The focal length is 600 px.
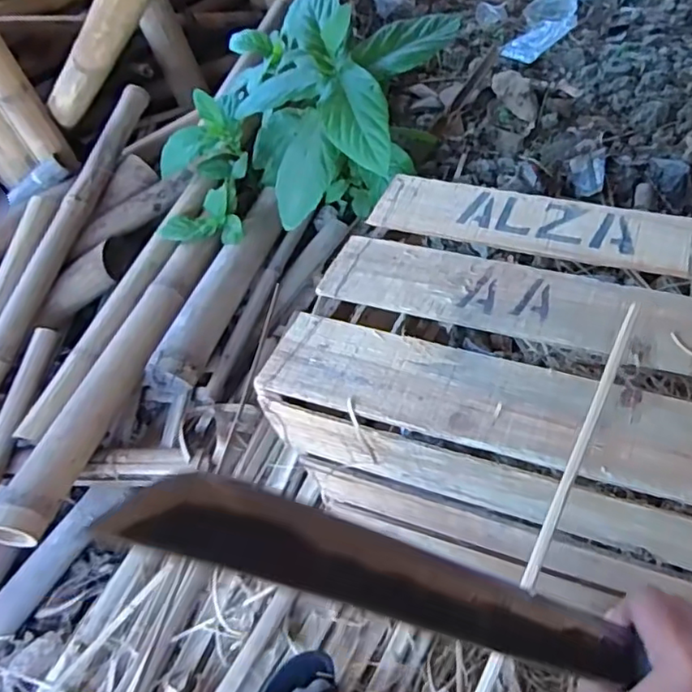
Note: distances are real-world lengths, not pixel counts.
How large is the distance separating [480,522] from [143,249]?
83.1cm

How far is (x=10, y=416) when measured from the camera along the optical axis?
103.9 centimetres

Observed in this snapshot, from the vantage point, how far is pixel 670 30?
1.488 meters

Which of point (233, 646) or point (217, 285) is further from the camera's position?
point (217, 285)

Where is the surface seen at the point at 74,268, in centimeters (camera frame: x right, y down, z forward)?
(-46.3, -14.4, 117.5)

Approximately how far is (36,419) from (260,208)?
50.3 cm

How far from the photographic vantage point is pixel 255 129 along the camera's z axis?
126.0cm

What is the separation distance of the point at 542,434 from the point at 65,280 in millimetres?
960

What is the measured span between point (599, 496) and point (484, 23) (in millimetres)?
1598

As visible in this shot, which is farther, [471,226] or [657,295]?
[471,226]

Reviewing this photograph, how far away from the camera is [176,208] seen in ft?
4.017

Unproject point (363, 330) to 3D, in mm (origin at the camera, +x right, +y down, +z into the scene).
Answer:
(24, -18, 614)

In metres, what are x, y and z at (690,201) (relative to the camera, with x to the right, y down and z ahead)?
(0.732, -0.307, 1.133)

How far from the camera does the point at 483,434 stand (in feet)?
1.674

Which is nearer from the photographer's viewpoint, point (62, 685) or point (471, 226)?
point (471, 226)

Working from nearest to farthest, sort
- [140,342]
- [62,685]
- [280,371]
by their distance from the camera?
[280,371] → [62,685] → [140,342]

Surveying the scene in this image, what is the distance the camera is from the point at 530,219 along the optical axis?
2.152ft

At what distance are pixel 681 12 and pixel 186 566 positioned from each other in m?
1.855

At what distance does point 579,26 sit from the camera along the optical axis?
156.7 centimetres

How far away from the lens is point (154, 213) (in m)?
1.282

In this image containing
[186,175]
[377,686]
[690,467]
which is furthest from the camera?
[186,175]

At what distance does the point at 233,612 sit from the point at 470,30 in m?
1.581

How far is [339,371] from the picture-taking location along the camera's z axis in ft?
1.956
